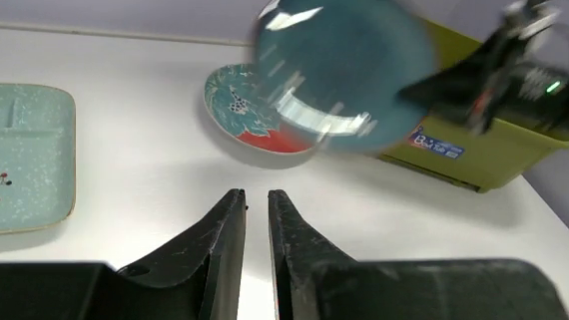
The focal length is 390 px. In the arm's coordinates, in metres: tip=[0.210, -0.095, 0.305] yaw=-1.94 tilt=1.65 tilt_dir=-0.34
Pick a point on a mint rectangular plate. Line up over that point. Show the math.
Mint rectangular plate: pixel (4, 157)
Where the gripper would land: below the image
Offset right in the image ≈ -0.216 m
Offset up in the image ≈ 0.211 m
Image right, in the arm's axes = (cos(yaw), sin(yaw)) = (cos(-1.94), sin(-1.94)) = (-0.361, -0.933)
Image up, in the arm's axes = (-sin(yaw), cos(yaw)) = (0.933, -0.361)
Move = offset right · image right + offset up · image up = -0.216 · (-0.361, -0.933) + 0.211 · (0.933, -0.361) = (0.275, 0.125) m
Goal = tip + move = (0.210, -0.095) + (0.275, 0.125) = (0.485, 0.030) m
Length of the move = √(0.275² + 0.125²) = 0.302 m
Lined up to begin with (within 0.02 m)? 0.302 ≥ 0.02, so no
